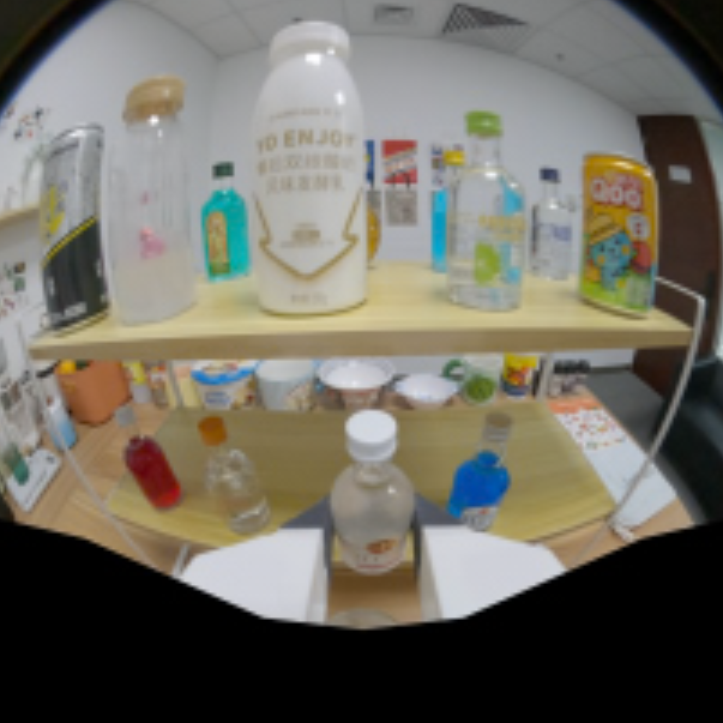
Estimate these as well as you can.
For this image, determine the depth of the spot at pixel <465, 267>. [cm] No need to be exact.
~13 cm
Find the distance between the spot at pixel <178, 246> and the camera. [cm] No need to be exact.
~14 cm
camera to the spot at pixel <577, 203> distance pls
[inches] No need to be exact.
~64 in
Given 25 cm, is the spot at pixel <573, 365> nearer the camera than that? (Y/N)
N
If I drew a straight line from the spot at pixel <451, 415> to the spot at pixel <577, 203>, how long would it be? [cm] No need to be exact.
~224 cm
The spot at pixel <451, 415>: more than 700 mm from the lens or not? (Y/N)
N
